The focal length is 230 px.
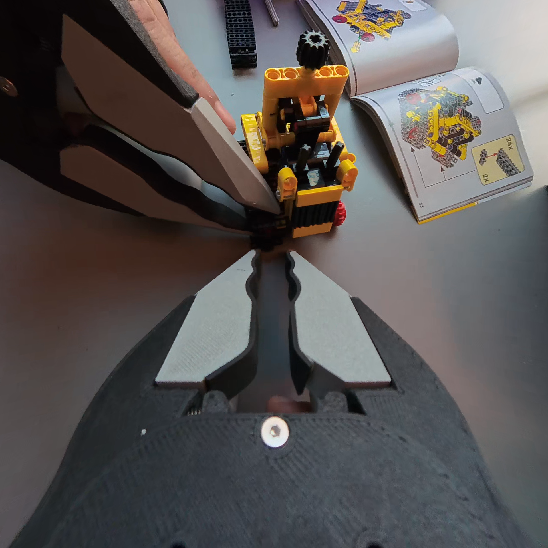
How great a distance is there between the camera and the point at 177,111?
0.294ft

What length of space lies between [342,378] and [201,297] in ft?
0.200

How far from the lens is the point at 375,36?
186 millimetres

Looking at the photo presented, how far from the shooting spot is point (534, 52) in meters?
0.210

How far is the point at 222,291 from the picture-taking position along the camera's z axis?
98mm

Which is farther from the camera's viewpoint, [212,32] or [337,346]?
[212,32]

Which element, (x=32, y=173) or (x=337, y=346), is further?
(x=32, y=173)

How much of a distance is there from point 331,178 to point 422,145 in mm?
100

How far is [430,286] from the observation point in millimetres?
154

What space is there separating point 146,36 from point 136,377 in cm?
11.0

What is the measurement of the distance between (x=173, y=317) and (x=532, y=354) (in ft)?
0.699

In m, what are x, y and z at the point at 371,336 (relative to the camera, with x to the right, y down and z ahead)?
(0.033, 0.021, 0.078)

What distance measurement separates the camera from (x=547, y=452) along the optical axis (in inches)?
5.23

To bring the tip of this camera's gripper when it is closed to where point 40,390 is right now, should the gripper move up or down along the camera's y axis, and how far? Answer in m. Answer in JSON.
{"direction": "down", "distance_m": 0.080}

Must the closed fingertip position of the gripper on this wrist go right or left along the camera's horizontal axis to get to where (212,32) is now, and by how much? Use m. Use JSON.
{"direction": "left", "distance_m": 0.053}

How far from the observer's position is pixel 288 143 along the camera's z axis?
119mm

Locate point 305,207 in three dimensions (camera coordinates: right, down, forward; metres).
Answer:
(0.016, -0.035, 0.120)

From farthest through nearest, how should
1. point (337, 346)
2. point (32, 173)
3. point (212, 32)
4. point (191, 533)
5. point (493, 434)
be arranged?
1. point (212, 32)
2. point (493, 434)
3. point (32, 173)
4. point (337, 346)
5. point (191, 533)

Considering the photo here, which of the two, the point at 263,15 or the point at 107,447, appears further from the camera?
the point at 263,15

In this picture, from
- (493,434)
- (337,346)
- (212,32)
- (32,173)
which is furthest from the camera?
(212,32)

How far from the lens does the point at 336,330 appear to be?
3.16 inches

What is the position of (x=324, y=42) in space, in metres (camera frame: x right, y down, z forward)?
(0.020, -0.091, 0.091)

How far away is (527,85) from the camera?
0.200 meters

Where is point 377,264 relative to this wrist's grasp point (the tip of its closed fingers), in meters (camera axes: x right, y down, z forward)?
(0.071, 0.007, 0.004)

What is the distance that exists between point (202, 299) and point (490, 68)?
1.025ft

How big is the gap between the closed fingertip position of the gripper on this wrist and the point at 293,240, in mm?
18
